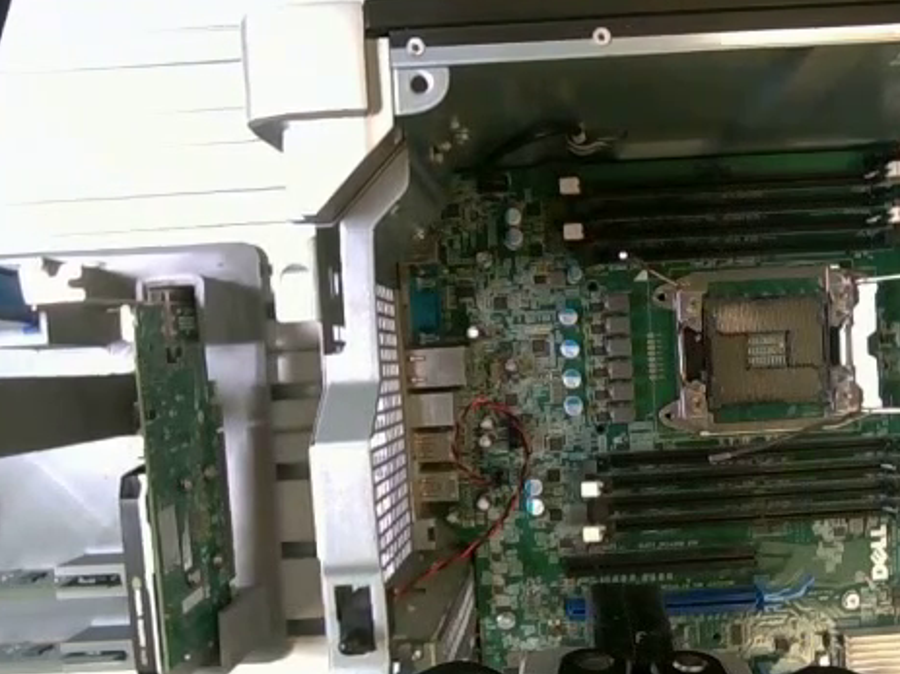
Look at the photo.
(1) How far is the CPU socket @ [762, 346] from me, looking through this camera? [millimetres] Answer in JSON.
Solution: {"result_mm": 358}
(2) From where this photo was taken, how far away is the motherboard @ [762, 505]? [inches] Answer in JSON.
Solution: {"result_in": 14}
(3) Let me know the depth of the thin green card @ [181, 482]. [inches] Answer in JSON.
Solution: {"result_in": 12}
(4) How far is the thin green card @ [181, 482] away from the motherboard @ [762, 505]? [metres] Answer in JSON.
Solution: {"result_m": 0.26}
